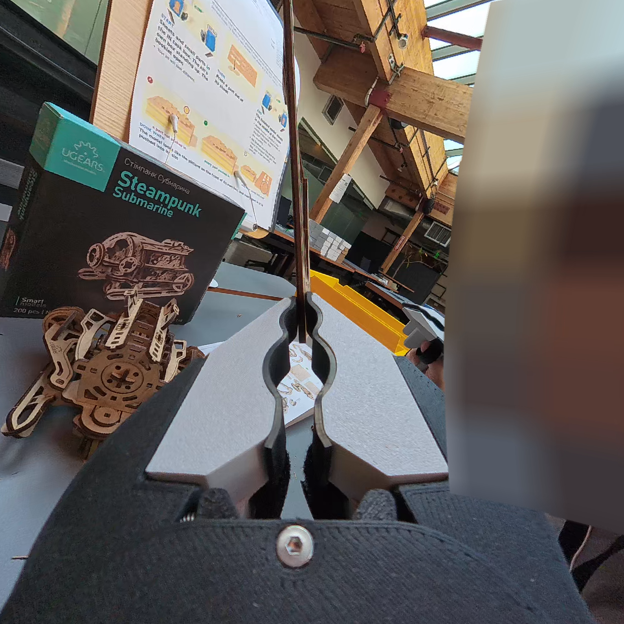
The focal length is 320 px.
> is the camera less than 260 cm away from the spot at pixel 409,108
no
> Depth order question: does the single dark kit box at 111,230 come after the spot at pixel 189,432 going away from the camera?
yes
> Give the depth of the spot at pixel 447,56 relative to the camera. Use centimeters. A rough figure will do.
513 cm
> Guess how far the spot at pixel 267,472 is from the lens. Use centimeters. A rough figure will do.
7 cm
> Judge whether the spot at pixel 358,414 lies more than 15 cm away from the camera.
no
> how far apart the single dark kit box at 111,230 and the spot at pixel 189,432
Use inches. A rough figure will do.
11 in
